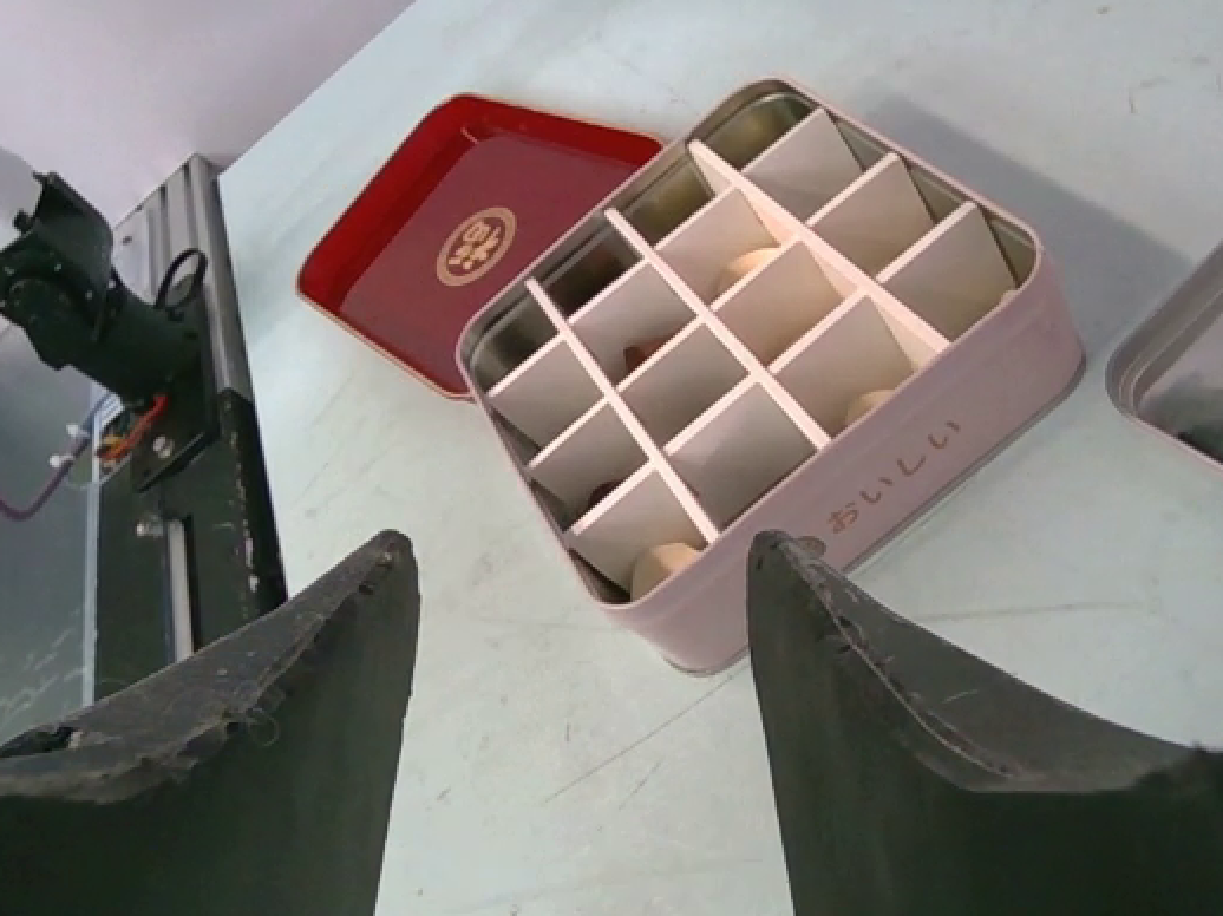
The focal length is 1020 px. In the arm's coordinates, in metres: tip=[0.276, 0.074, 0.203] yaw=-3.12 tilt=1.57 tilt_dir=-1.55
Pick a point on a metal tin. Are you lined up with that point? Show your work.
Metal tin: at (862, 374)
Where the gripper would land, going straight down: (963, 887)
Gap right in the image ≈ 0.012 m, ignoring height (the point only appears left of the landing spot because of the viewpoint)
Gap up in the image ≈ 0.159 m
Image right, in the arm's axes = (cos(yaw), sin(yaw)) = (cos(-3.12), sin(-3.12)) = (-1.000, -0.022)
Image up, in the arm's axes = (-sin(yaw), cos(yaw)) = (0.022, -1.000)
Move = gap right * image right + gap up * image up = 0.012 * (-1.000, -0.022) + 0.159 * (0.022, -1.000) = (-0.009, -0.159) m
New position = tip + move = (0.276, 0.074) + (-0.009, -0.159) = (0.267, -0.085) m
Distance to move = sqrt((-0.009)^2 + (-0.159)^2) = 0.159 m
Lined up (within 0.02 m)? 0.159 >= 0.02, so no
